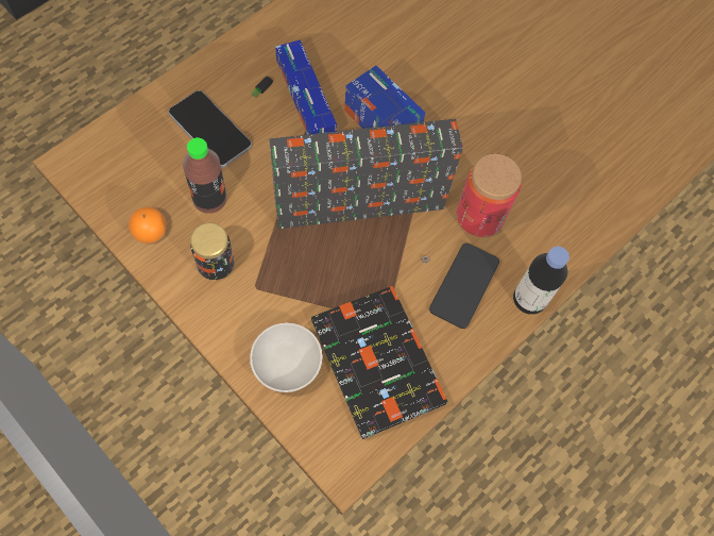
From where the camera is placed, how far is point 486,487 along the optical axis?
184.3cm

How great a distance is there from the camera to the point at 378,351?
1.242m

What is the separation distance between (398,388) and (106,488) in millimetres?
519

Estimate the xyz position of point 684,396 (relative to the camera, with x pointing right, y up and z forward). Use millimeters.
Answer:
(803, -314, 1957)

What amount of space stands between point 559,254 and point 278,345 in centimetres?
44.9

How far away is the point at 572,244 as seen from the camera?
1353 millimetres

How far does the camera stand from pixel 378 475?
1.181 meters

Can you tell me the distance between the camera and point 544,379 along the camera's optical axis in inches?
77.01

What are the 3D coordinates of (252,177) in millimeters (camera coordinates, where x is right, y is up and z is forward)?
(-181, 157, 1375)

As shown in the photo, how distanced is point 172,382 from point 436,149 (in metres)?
1.018

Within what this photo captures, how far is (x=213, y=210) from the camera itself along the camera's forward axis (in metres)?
1.334

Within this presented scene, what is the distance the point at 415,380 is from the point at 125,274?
1.048 meters

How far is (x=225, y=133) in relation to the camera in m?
1.399

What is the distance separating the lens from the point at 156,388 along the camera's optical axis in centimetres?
189.8

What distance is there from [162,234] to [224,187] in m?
0.129

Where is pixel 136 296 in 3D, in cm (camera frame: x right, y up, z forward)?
(-55.3, -7.1, 199.0)

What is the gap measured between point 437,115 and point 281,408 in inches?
23.76

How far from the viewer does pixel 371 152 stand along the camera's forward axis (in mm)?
1177
